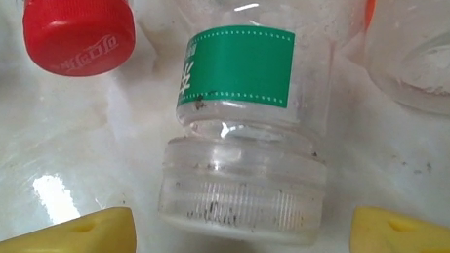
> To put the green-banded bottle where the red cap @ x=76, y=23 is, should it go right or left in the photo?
left
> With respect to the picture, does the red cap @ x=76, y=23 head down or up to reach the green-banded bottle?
down
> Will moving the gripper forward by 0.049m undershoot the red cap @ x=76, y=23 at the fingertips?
no
